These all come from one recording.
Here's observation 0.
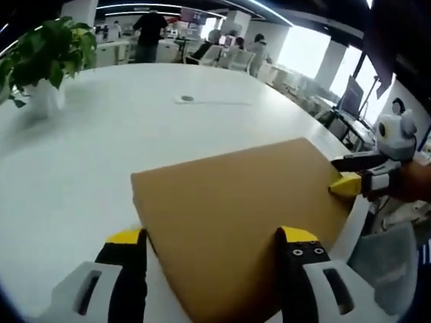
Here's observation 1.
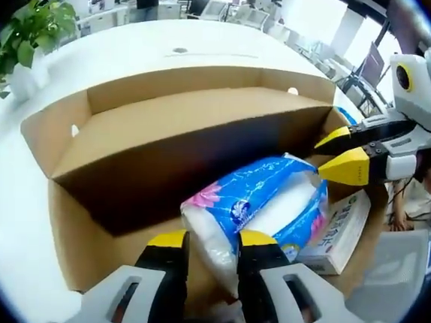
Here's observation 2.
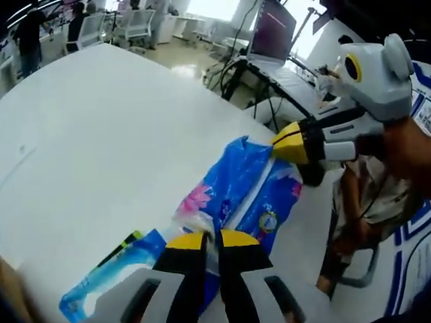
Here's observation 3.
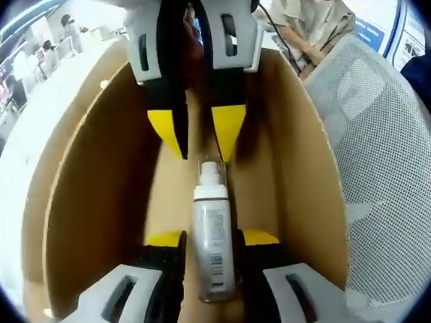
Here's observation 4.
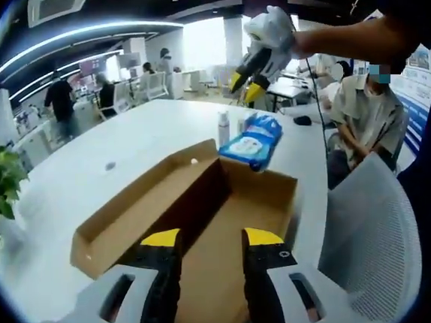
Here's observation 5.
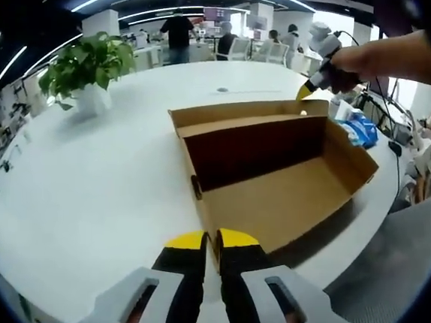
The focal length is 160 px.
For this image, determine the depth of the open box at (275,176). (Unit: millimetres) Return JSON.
{"estimate_mm": 252}

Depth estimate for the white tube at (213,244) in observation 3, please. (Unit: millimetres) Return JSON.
{"estimate_mm": 92}

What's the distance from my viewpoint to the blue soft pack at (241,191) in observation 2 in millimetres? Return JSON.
{"estimate_mm": 127}

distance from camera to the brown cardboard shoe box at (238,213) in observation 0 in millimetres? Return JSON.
{"estimate_mm": 120}

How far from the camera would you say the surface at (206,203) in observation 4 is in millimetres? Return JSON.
{"estimate_mm": 290}

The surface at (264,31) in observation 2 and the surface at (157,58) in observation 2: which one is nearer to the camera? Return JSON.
{"estimate": "surface at (264,31) in observation 2"}

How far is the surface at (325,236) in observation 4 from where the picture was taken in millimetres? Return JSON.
{"estimate_mm": 251}

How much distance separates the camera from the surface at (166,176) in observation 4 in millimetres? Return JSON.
{"estimate_mm": 381}

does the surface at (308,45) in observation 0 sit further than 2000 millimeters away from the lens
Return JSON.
{"estimate": true}

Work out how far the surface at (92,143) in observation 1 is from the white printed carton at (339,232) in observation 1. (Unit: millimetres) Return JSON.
{"estimate_mm": 219}

